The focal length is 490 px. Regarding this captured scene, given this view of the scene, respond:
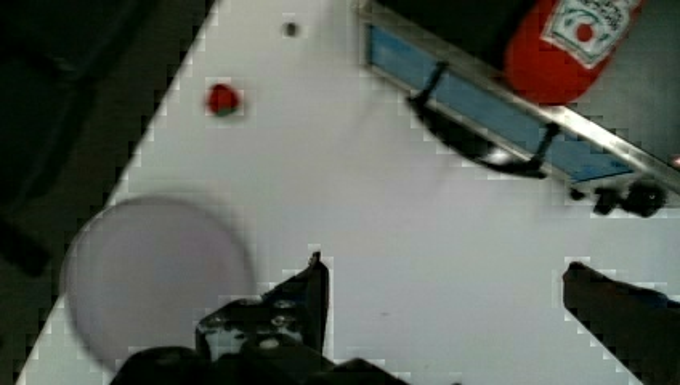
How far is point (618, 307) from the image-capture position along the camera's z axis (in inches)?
5.47

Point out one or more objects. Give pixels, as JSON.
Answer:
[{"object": "pale lilac plate", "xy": [151, 271]}, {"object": "small red ball", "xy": [222, 98]}, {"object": "oven", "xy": [496, 121]}]

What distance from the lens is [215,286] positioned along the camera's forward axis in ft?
1.66

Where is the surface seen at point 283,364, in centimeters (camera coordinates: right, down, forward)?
(-1.2, 3.3, 9.4)

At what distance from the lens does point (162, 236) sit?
504mm

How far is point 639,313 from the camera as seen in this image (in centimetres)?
12.9

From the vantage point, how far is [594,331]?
0.15 meters

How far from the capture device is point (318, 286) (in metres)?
0.14

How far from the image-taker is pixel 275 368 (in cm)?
9.3

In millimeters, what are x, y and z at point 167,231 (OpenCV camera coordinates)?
(-184, 45, 505)

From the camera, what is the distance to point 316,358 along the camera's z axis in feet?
0.32
